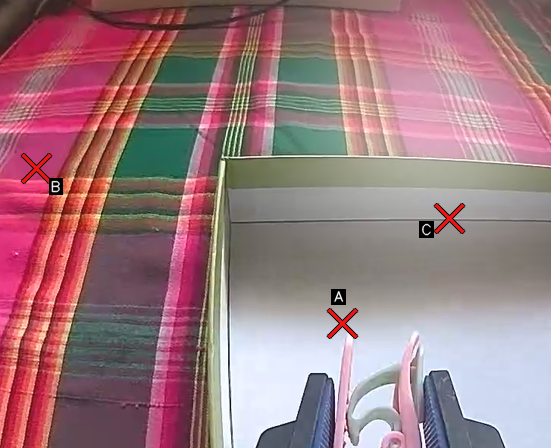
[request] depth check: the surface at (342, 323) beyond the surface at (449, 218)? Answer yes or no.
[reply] No
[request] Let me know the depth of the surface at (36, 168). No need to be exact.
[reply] Approx. 22 centimetres
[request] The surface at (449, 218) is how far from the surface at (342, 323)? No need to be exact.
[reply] Approx. 7 centimetres
